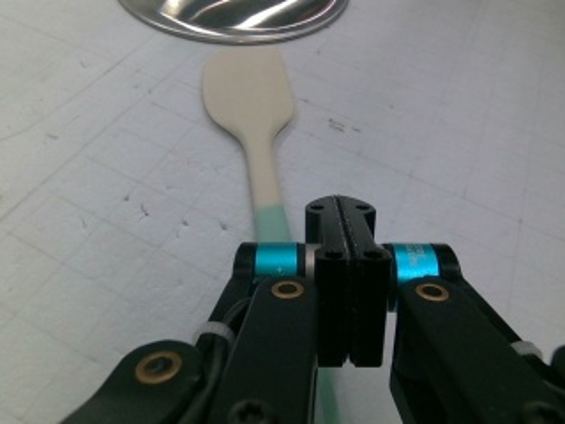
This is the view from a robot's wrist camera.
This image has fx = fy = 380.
Question: Tell me how far into the scene the spatula at [248, 87] sits, measured from the camera.
Answer: 189 mm

Question: Find the depth of the point at [57, 106].
Answer: 174 mm

Question: Depth of the point at [486, 30] from the viewer?
Answer: 238 mm

Question: Estimate, in the real 3D scene, the distance from the spatula at [248, 87] to the point at [481, 53].
Answer: 144 mm

Question: What is the true 3D distance from the point at [246, 265] to the point at [486, 30]?
Answer: 246 mm

Question: Looking at this photo, what's the depth of the point at [481, 53]?
Answer: 223 mm

